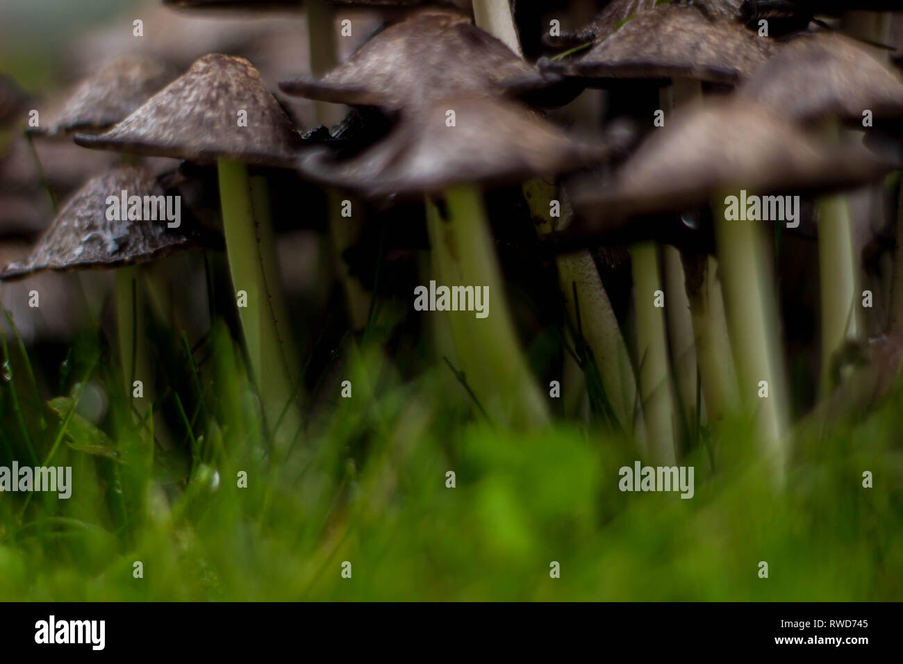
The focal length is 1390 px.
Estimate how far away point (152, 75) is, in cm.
34.7
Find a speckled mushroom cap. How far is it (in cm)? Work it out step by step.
Location: (721, 164)
Edges: (574, 188), (891, 164)
Apparent size = √((891 - 574)² + (188 - 164)²) = 318 px
Real size ≈ 5.7 cm
Depth = focal length × real size / apparent size = 1390 × 5.7 / 318 = 24.9 cm
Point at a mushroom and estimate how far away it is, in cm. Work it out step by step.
Location: (232, 143)
Edges: (194, 64), (292, 430)
Apparent size = √((292 - 194)² + (430 - 64)²) = 379 px
Real size ≈ 8.1 cm
Depth = focal length × real size / apparent size = 1390 × 8.1 / 379 = 29.7 cm
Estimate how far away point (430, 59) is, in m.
0.284
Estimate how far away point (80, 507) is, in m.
0.273
